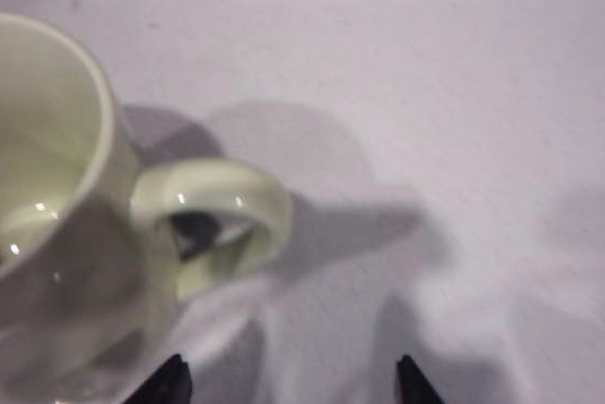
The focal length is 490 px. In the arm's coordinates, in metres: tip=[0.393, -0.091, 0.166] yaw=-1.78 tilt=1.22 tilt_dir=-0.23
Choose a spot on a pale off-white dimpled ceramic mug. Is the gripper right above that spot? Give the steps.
Pale off-white dimpled ceramic mug: pixel (89, 280)
Where the gripper would land: below the picture
Gap right in the picture ≈ -0.049 m
Gap up in the picture ≈ 0.021 m
Picture right, in the arm's axes = (cos(yaw), sin(yaw)) = (cos(-1.78), sin(-1.78)) = (-0.208, -0.978)
Picture up, in the arm's axes = (-sin(yaw), cos(yaw)) = (0.978, -0.208)
Move = gap right * picture right + gap up * picture up = -0.049 * (-0.208, -0.978) + 0.021 * (0.978, -0.208) = (0.031, 0.044) m
Target = tip + move = (0.393, -0.091) + (0.031, 0.044) = (0.424, -0.047) m
Distance to move = sqrt(0.031^2 + 0.044^2) = 0.054 m
Lined up (within 0.02 m)? 0.054 >= 0.02, so no
